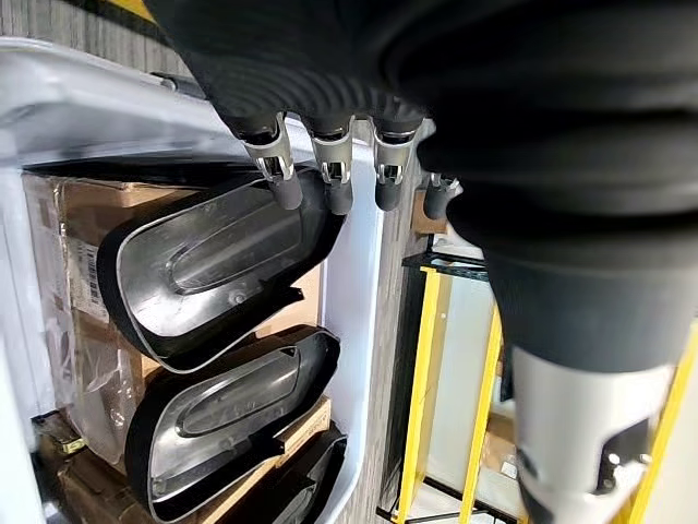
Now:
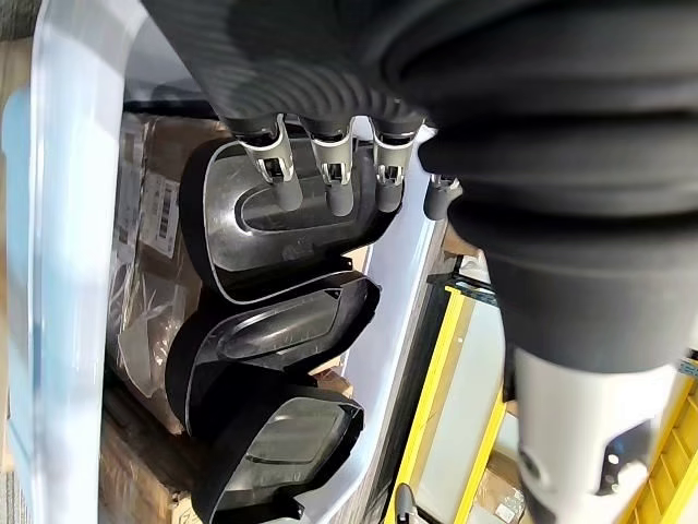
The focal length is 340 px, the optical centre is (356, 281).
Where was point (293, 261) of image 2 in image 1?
[241, 305]
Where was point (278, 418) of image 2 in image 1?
hidden
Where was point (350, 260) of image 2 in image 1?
[299, 289]
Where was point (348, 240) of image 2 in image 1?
[297, 264]
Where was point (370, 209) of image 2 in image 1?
[314, 226]
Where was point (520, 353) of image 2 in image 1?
on the gripper
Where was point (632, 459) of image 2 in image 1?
on the gripper
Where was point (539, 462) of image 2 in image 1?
on the gripper
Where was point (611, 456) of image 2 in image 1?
on the gripper
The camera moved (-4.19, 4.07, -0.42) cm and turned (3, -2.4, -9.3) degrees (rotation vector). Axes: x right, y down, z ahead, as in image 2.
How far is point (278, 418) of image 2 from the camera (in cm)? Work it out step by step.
In image 1: hidden, so can't triangulate
Depth by eye ≈ 36.1 cm
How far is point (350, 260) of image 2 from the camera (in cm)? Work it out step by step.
In image 1: (299, 289)
Lens distortion: small
Corrected for the turn = (299, 289) rotated by (-3, 2.4, 9.3) degrees = (311, 299)
Parallax in x = 311 - 350 = -39 px
Pixels from centre = 311 - 356 = -45 px
Depth = (focal length * move right - pixels from centre * move ahead) / parallax = (340 * (-4.19) - (-45) * (-0.42)) / (-39) = (-1424.6 - 18.9) / (-39) = -1443.5 / (-39) = 37.0 cm
